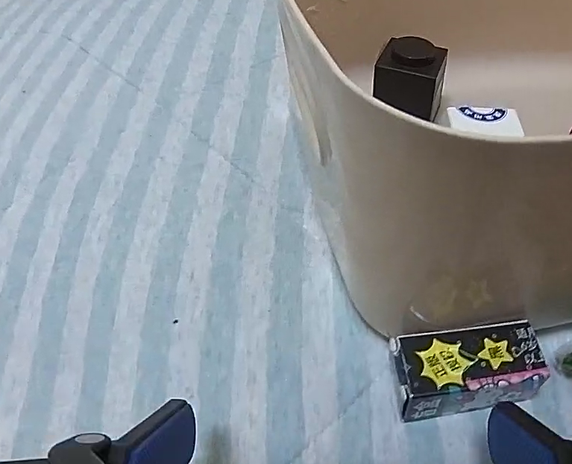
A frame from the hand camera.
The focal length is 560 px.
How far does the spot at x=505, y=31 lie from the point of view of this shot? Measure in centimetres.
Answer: 30.3 centimetres.
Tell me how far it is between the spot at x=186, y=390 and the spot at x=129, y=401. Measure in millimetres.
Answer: 22 millimetres.
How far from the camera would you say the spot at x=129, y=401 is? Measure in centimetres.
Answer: 19.1 centimetres.
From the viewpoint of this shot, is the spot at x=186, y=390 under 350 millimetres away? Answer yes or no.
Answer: Yes.
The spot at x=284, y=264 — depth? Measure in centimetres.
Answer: 22.6 centimetres.
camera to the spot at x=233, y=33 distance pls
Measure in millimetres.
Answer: 343 millimetres.
